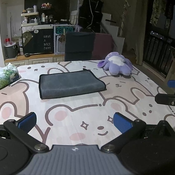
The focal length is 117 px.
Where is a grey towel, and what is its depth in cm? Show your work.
Pixel: (70, 84)
Endpoints: (38, 88), (99, 79)
Size in pixels = sqrt((99 - 38)^2 + (88 - 79)^2) = 62 px
Real size ≈ 30.6 cm
Distance from the camera = focal length * real size / size in pixels = 117 * 30.6 / 62 = 57.7 cm
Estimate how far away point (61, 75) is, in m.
0.631
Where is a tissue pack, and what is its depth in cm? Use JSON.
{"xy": [2, 77], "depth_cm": 48.6}
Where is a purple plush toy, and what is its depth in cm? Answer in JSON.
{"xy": [116, 63], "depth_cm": 67.4}
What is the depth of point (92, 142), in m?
0.327
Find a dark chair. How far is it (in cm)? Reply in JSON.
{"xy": [79, 45], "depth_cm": 137.7}
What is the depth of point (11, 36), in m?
2.116
